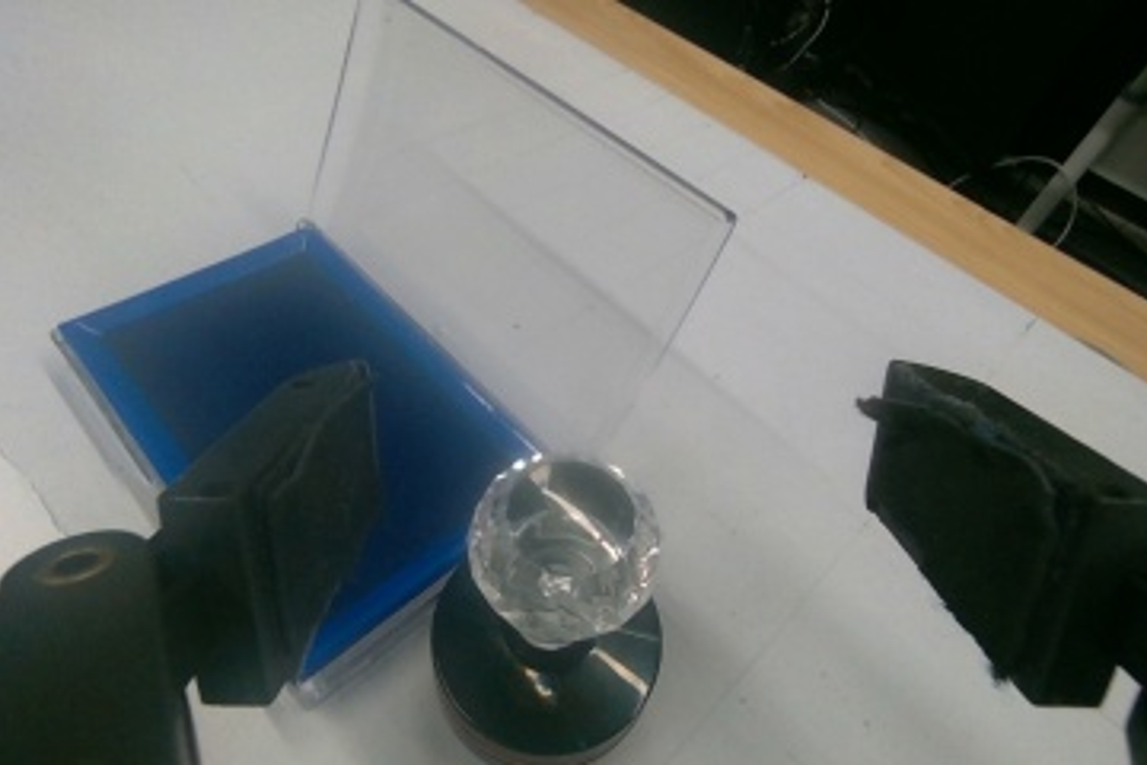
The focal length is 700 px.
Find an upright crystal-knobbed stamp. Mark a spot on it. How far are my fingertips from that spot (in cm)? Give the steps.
Where the fingertips would meet: pixel (623, 422), depth ~ 11.2 cm
Upright crystal-knobbed stamp: pixel (559, 613), depth ~ 11.6 cm
Forward = object depth - fingertip depth = 11.6 - 11.2 = 0.4 cm
Right of the fingertips ~ -1.0 cm
Down from the fingertips ~ 3.2 cm
Distance = sqrt(forward**2 + right**2 + down**2) = sqrt(0.4**2 + (-1.0)**2 + 3.2**2) = 3.4 cm
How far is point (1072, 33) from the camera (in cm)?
129.2
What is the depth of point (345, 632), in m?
0.158
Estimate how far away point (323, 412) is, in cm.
8.0
